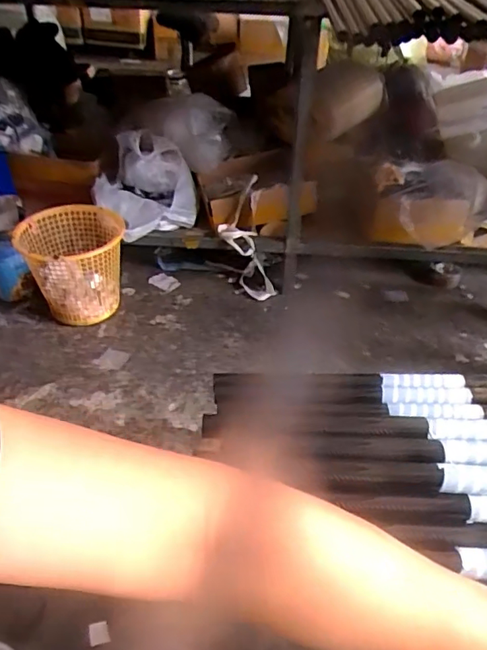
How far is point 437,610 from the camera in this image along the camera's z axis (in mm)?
288

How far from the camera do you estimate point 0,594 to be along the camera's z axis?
0.823 meters

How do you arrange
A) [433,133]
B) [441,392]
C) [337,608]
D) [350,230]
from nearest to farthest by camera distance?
[337,608], [441,392], [350,230], [433,133]

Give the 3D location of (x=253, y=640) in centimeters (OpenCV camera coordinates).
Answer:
(1.7, 52.2, 84.6)

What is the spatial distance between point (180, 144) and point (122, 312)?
53.6 cm

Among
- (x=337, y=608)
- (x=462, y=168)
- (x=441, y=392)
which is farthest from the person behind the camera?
(x=462, y=168)

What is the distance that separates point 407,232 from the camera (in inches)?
60.45

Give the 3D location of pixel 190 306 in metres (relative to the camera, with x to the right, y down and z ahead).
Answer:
(-0.158, -0.054, 1.520)

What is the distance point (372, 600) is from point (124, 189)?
1.419 m

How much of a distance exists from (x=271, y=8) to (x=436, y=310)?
38.56 inches

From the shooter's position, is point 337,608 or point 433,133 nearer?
point 337,608

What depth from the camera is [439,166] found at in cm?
145.4

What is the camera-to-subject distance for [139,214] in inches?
61.29

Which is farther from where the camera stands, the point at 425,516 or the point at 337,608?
the point at 425,516

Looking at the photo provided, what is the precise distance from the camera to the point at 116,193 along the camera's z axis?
152.5 cm

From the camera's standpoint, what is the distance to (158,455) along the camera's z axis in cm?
28.9

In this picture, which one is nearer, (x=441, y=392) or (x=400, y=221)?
(x=441, y=392)

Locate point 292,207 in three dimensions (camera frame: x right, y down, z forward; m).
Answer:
(0.149, -0.360, 1.567)

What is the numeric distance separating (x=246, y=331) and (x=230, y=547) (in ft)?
3.999

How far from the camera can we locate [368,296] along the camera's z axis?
5.441 feet

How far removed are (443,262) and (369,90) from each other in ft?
2.119

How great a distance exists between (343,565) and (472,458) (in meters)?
0.199

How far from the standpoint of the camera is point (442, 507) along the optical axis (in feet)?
1.350
